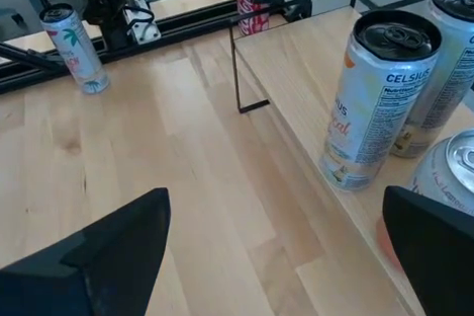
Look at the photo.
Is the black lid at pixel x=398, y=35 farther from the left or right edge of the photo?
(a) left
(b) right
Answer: a
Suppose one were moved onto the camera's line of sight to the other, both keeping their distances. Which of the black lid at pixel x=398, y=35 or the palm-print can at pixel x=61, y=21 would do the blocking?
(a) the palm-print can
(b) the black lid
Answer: b
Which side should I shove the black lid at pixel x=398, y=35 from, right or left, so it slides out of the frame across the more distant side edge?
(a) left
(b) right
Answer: b
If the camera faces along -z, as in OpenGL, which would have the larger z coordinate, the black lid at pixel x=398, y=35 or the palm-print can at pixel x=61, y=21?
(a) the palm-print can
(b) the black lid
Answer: b
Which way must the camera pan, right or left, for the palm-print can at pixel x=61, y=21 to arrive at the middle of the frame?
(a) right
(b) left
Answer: b
